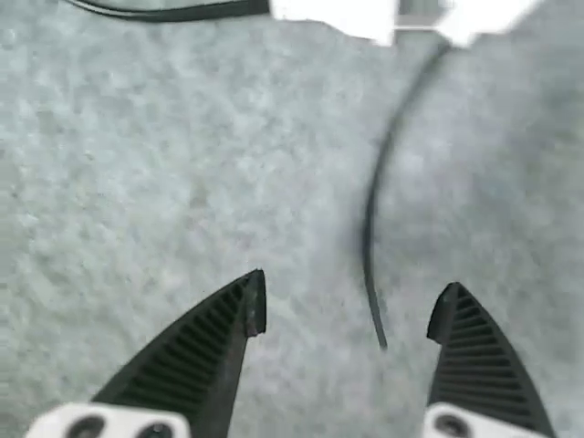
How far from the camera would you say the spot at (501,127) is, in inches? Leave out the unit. 6.3
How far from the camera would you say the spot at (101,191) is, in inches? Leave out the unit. 6.2
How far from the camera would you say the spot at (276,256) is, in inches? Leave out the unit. 6.8
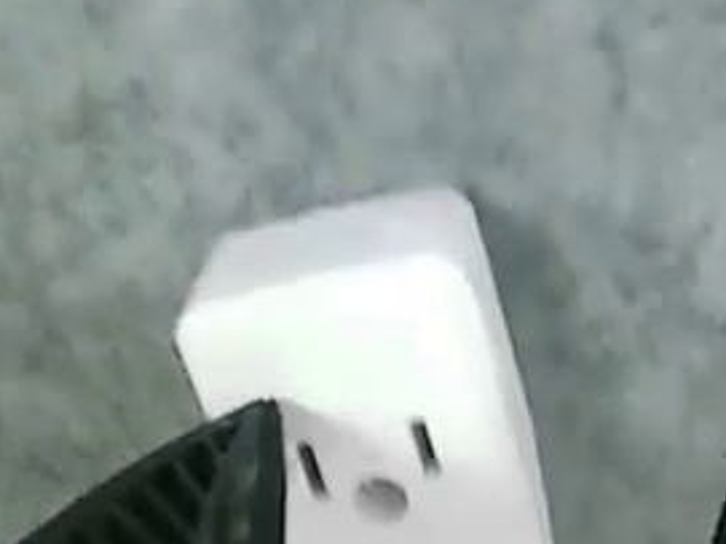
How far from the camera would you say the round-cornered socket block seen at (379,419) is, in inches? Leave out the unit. 4.8
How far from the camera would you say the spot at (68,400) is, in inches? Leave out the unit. 5.5
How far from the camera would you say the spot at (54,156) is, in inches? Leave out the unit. 4.9
